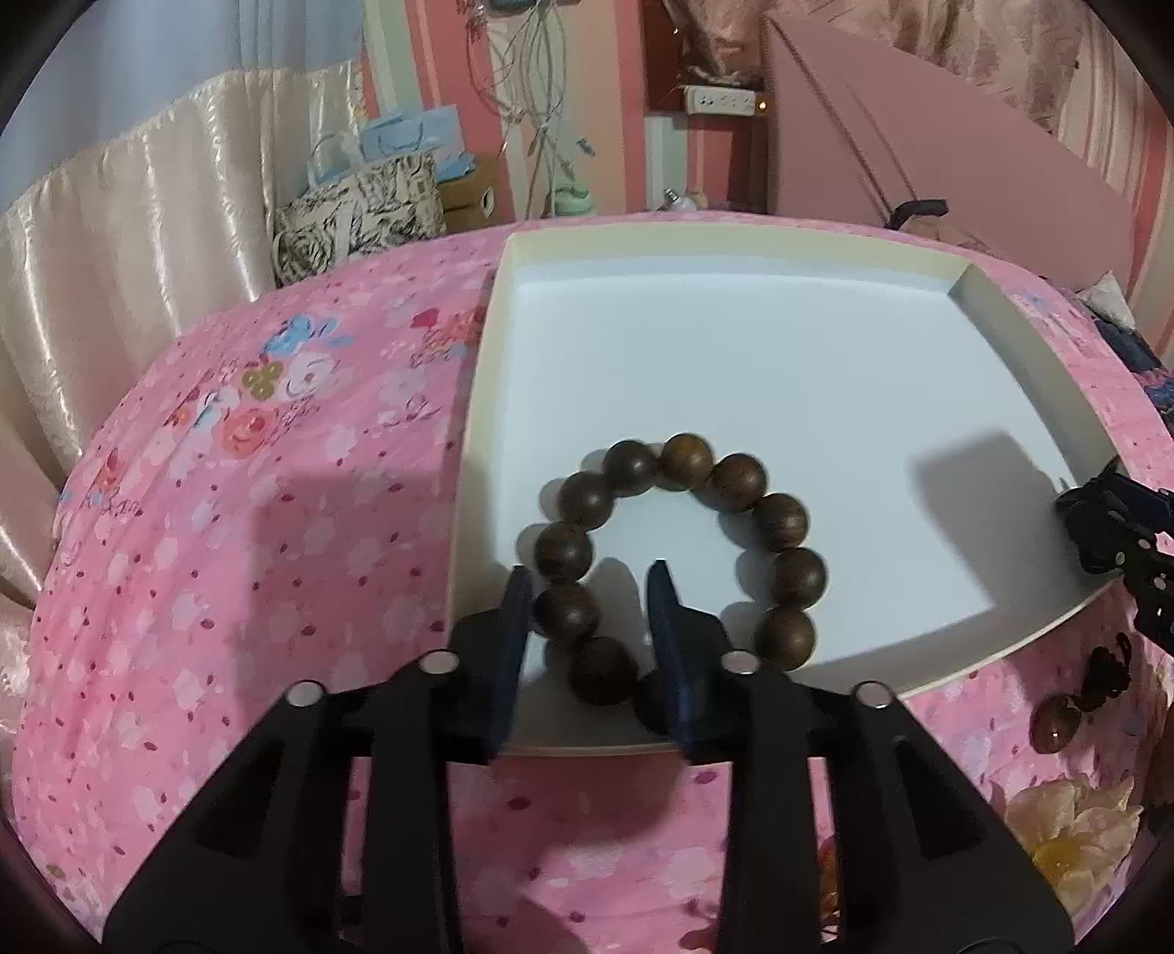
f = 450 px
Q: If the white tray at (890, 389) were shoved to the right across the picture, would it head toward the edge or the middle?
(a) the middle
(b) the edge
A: (b) the edge
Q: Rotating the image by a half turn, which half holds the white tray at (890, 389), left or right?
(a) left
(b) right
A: (a) left
